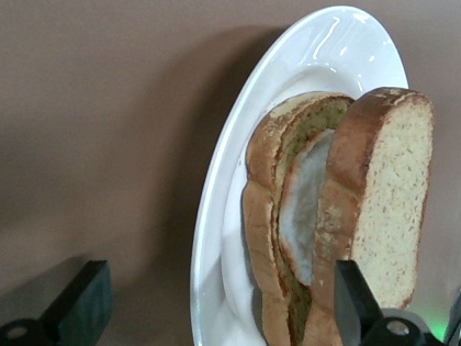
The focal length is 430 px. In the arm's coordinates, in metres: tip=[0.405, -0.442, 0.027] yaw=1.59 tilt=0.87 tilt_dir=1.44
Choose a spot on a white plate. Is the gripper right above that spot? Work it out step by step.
White plate: at (337, 49)
Spot straight below the gripper: (210, 267)
Gap right in the picture: about 0.108 m
Gap up in the picture: about 0.080 m
Picture right, in the arm's axes = (cos(yaw), sin(yaw)) = (cos(1.59), sin(1.59)) = (-0.019, 1.000)
Picture up, in the arm's axes = (-sin(yaw), cos(yaw)) = (-1.000, -0.019)
Move = gap right * picture right + gap up * picture up = 0.108 * (-0.019, 1.000) + 0.080 * (-1.000, -0.019) = (-0.082, 0.106) m
New position = tip + move = (0.405, -0.442) + (-0.082, 0.106) = (0.323, -0.336) m
Length of the move = sqrt((-0.082)^2 + 0.106^2) = 0.134 m
Lined up (within 0.02 m)? 0.134 >= 0.02, so no
